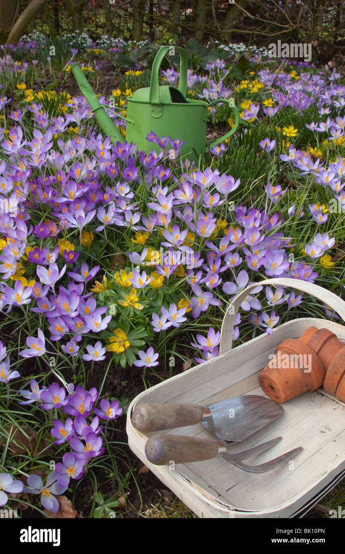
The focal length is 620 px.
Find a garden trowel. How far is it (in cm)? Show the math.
Pixel: (210, 416)
Opposite edges: (132, 419), (280, 414)
Size in the image = √((280 − 132)² + (419 − 414)²) = 148 px
Actual size ≈ 24.5 cm
Depth = focal length × actual size / size in the image = 620 × 24.5 / 148 = 102.6 cm
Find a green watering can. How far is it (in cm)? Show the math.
Pixel: (159, 112)
Opposite edges: (81, 91), (235, 129)
Size in the image = √((235 − 81)² + (129 − 91)²) = 159 px
Actual size ≈ 38.0 cm
Depth = focal length × actual size / size in the image = 620 × 38.0 / 159 = 148.2 cm
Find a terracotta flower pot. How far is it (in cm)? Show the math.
Pixel: (291, 372)
Opposite edges: (265, 393), (314, 353)
Size in the image = √((314 − 265)² + (393 − 353)²) = 63 px
Actual size ≈ 11.3 cm
Depth = focal length × actual size / size in the image = 620 × 11.3 / 63 = 111.2 cm
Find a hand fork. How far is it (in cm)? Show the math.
Pixel: (208, 452)
Opposite edges: (145, 447), (300, 451)
Size in the image = √((300 − 145)² + (451 − 447)²) = 155 px
Actual size ≈ 21.3 cm
Depth = focal length × actual size / size in the image = 620 × 21.3 / 155 = 85.2 cm
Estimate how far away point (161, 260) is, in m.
1.134
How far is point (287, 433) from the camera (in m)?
1.080
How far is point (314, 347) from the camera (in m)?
1.129
